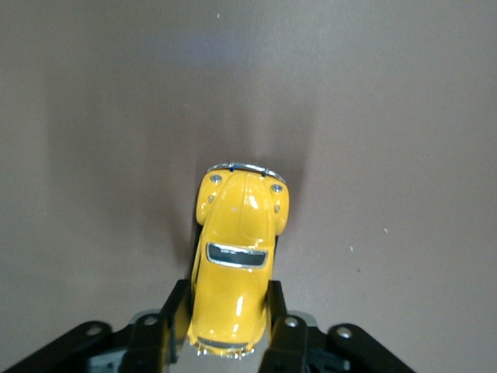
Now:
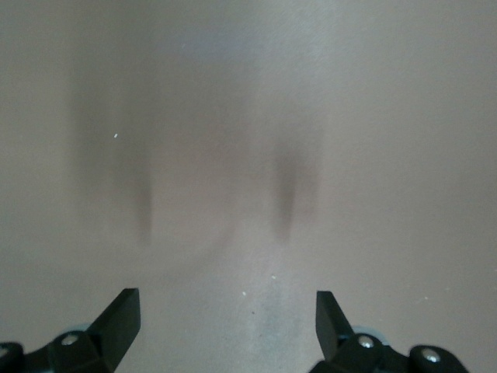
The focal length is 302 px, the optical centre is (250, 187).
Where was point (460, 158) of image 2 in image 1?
out of view
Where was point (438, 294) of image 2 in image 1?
out of view
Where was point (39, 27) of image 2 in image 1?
out of view
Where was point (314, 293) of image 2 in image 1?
[431, 247]
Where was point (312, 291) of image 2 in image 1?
[429, 244]
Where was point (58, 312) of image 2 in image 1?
[141, 267]
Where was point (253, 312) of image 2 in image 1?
[362, 268]
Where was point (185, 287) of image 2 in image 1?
[288, 238]
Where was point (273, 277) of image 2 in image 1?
[388, 228]
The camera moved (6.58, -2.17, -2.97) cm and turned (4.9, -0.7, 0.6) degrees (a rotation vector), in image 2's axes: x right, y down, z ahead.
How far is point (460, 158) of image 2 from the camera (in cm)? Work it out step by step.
Match in image 1: out of view, so can't triangulate
Depth by eye ≈ 19.3 cm
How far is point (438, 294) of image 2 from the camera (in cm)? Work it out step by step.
Match in image 1: out of view, so can't triangulate
Depth by eye ≈ 20.2 cm
